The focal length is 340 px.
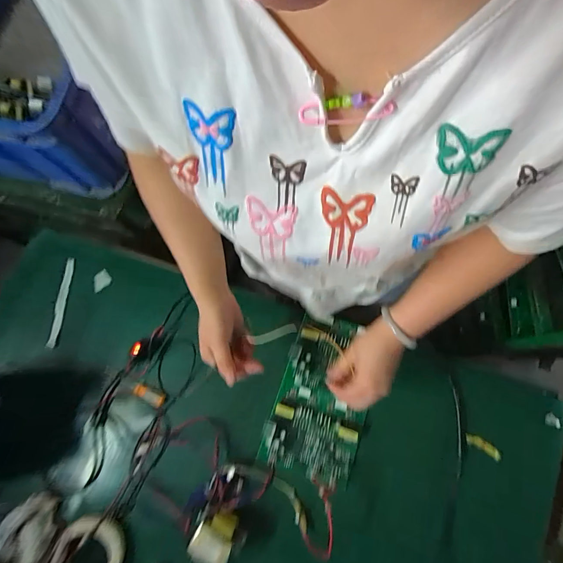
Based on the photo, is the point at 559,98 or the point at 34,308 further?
the point at 34,308

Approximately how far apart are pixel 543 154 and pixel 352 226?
126mm

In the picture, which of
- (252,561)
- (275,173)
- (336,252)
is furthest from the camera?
(252,561)

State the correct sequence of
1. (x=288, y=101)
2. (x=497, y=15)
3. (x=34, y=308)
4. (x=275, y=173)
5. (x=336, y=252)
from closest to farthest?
(x=497, y=15)
(x=288, y=101)
(x=275, y=173)
(x=336, y=252)
(x=34, y=308)

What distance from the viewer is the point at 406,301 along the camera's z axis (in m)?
0.427

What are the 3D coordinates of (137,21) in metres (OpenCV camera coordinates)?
(-0.088, -0.159, 0.218)

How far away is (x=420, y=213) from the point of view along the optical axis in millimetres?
244

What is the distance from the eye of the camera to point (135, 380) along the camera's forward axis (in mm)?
596

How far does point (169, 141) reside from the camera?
26.9 centimetres

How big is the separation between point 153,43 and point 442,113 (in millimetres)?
184

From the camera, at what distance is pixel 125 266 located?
662mm

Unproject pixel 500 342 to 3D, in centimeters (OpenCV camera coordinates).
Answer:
(43.8, 12.3, 65.6)

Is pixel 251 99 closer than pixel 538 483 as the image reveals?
Yes

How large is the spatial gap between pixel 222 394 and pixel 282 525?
0.743 ft

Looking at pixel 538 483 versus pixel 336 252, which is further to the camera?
pixel 538 483

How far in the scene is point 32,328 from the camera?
0.607 meters

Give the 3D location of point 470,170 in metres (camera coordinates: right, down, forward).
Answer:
(0.119, -0.069, 0.211)

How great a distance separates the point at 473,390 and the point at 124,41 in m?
0.722

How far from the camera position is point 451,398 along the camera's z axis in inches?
21.72

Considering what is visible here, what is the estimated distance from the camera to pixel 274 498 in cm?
53.5

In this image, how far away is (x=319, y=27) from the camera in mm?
190

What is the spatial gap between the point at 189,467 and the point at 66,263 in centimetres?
42.8

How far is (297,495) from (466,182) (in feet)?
1.710
